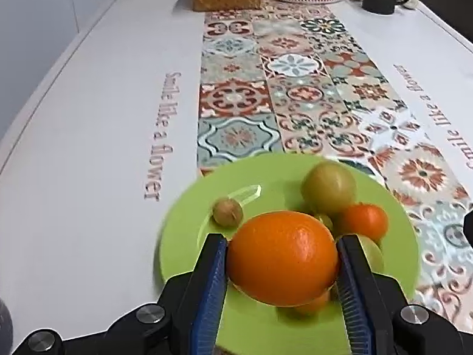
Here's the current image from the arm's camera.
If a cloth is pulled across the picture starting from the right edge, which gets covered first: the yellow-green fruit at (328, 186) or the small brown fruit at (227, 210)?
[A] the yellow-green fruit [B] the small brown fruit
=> A
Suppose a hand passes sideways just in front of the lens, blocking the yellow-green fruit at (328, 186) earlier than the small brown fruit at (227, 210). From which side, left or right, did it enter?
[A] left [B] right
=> B
